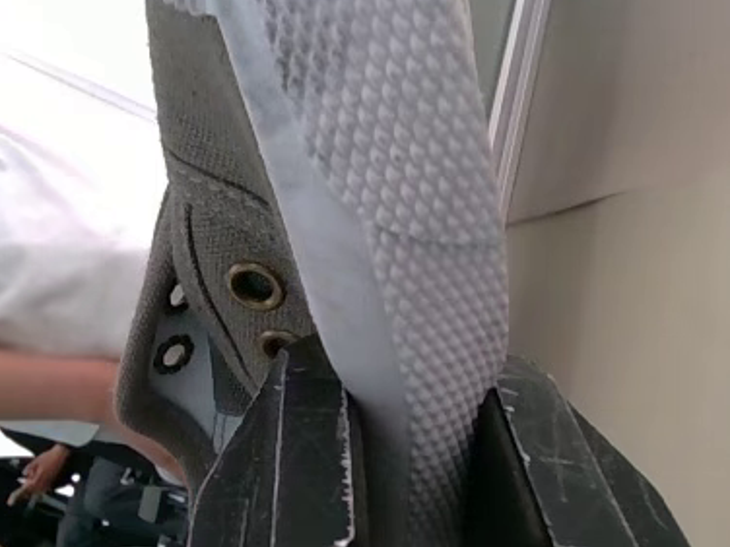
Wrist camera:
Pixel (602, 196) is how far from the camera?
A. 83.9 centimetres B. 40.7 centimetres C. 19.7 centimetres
B.
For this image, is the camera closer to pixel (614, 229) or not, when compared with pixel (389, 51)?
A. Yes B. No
B.
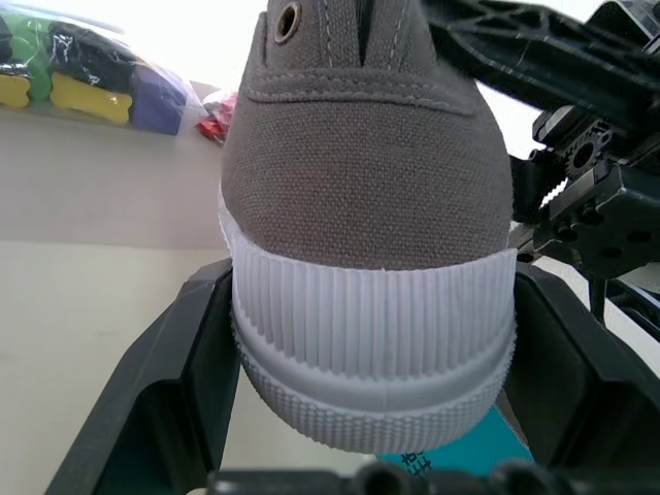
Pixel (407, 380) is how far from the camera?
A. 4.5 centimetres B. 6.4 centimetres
B.
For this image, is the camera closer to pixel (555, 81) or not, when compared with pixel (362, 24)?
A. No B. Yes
A.
